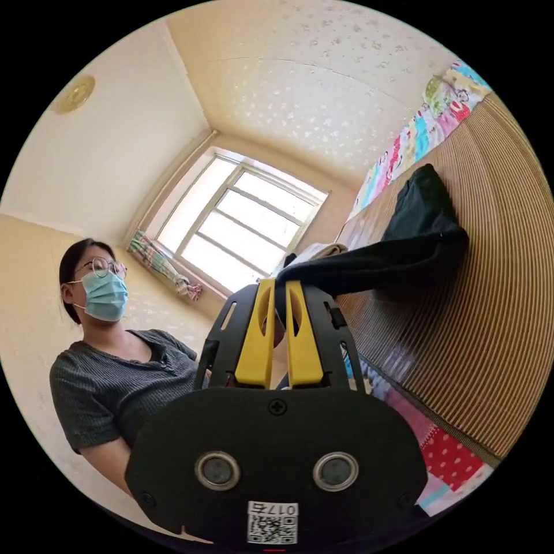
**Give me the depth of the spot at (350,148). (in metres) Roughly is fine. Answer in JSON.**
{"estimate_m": 1.2}

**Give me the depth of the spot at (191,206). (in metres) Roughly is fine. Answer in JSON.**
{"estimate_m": 2.1}

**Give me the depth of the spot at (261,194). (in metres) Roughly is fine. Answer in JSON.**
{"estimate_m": 2.1}

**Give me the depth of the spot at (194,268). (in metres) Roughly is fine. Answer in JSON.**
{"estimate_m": 2.0}

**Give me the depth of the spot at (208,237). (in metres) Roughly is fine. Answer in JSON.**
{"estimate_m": 2.1}

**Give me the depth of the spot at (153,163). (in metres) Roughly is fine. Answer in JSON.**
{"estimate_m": 1.5}

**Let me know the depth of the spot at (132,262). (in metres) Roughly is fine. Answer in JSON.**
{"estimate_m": 1.7}

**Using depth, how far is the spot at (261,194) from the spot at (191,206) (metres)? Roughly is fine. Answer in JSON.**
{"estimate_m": 1.1}

